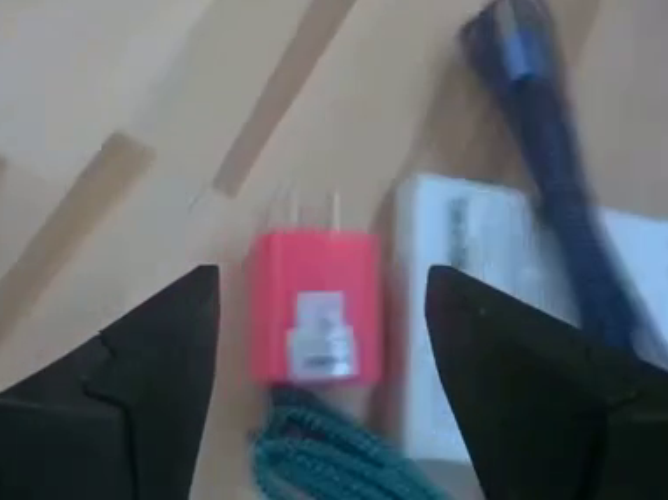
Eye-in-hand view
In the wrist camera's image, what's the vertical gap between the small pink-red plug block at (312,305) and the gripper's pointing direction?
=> Down by 2.3 centimetres.
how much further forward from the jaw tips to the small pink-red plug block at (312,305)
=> Approx. 2.9 centimetres.
